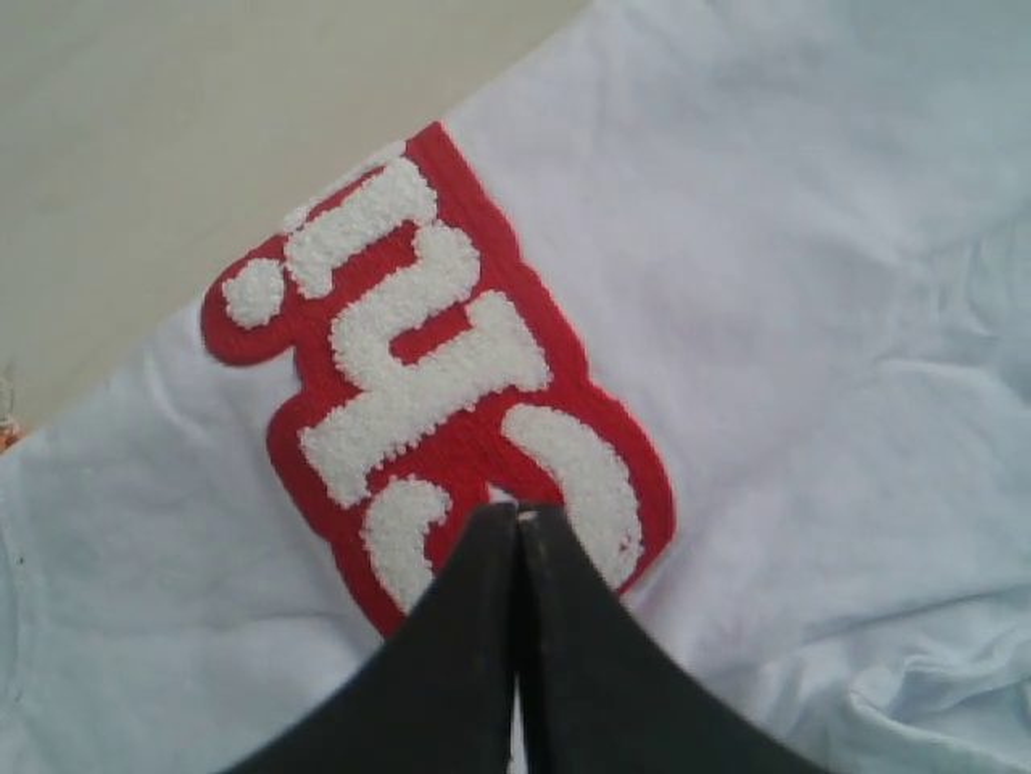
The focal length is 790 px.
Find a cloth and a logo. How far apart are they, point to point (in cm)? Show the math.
Cloth: pixel (764, 200), depth ≈ 21.4 cm
Logo: pixel (448, 395), depth ≈ 20.1 cm
Difference in the image plane ≈ 9.9 cm
Depth difference = 21.4 − 20.1 = 1.3 cm
Distance = √(difference in the image plane² + depth difference²) = √(9.9² + 1.3²) = 10.0 cm
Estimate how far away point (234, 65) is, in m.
0.28
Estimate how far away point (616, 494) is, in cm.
19.5
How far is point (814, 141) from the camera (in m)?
0.21
